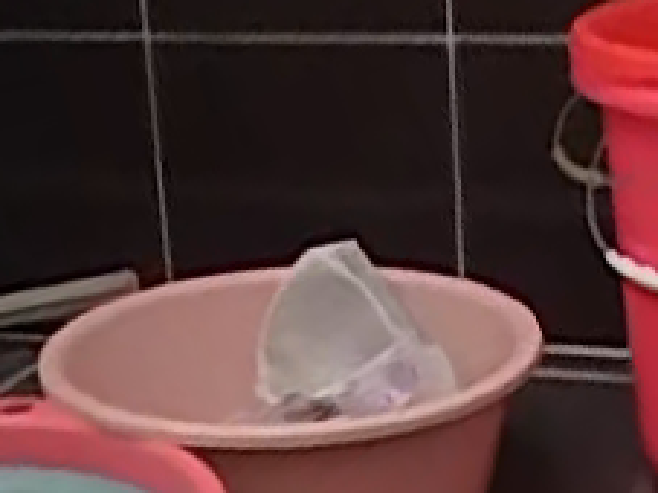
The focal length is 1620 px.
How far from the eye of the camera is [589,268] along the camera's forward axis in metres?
1.353

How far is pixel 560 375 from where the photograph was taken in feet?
4.338

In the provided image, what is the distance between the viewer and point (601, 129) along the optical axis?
1.146 meters

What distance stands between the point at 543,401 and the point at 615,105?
299 mm

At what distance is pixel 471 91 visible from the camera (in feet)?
4.615

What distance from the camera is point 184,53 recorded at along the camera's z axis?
149.1 cm

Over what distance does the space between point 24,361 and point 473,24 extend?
0.538 metres

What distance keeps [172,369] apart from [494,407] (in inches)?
11.11

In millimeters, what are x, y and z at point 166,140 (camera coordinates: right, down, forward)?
(-146, -95, 1463)

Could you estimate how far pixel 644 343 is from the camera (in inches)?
44.20

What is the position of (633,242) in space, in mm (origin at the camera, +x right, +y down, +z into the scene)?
(208, -3, 1100)

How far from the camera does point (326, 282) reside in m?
1.277

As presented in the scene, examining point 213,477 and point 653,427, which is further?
point 653,427

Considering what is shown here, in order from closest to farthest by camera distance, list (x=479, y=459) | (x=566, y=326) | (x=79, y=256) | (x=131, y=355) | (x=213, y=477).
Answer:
(x=213, y=477)
(x=479, y=459)
(x=131, y=355)
(x=566, y=326)
(x=79, y=256)

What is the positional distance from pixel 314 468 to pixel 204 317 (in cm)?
28.2

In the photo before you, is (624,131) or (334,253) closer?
(624,131)

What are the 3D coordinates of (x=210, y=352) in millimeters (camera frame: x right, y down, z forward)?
(-91, 81, 1249)

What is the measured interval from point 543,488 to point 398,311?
20.3 cm

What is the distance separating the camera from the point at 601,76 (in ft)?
3.554

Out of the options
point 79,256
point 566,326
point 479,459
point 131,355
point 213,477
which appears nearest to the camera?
point 213,477

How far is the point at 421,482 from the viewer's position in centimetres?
104.2

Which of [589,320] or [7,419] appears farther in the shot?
[589,320]

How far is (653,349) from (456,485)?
0.547ft
